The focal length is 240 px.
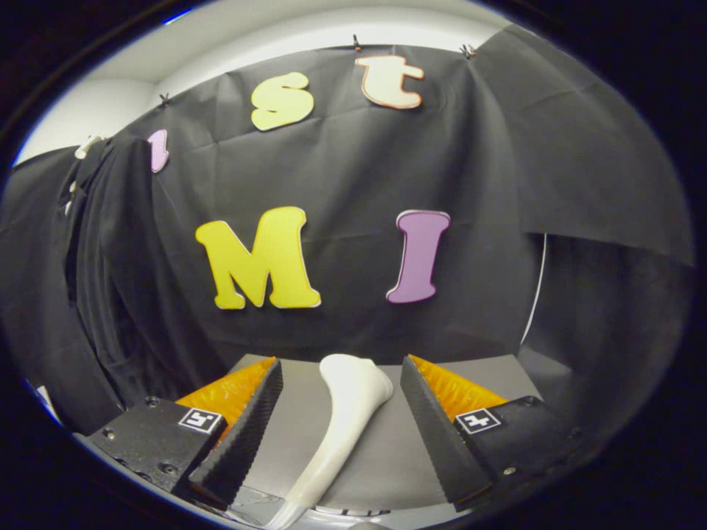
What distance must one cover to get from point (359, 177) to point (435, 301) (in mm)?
444

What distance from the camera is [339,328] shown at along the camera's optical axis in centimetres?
68.7

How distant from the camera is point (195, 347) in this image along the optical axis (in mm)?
714

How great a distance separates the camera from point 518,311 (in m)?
0.57

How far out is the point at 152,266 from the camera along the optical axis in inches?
24.61

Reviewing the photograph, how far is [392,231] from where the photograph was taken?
59.8 centimetres

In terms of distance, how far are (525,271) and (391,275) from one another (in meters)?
0.40

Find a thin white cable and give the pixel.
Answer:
(538, 287)

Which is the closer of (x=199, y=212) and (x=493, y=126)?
(x=493, y=126)

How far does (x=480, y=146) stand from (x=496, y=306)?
1.703 ft

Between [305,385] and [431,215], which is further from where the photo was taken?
[431,215]

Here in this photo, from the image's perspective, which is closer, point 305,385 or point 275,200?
point 305,385

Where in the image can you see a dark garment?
[104,280]

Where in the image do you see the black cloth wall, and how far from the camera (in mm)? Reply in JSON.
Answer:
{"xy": [495, 184], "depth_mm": 510}

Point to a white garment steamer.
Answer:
[340, 419]

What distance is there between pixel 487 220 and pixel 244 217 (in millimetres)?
669

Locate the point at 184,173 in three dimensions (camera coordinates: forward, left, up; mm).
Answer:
(594, 573, 364)

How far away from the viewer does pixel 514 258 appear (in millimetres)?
546

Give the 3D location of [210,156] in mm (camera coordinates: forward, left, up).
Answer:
(578, 455, 404)

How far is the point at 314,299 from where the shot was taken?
2.167 ft

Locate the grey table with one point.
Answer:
(399, 449)

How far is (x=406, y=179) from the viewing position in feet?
1.82
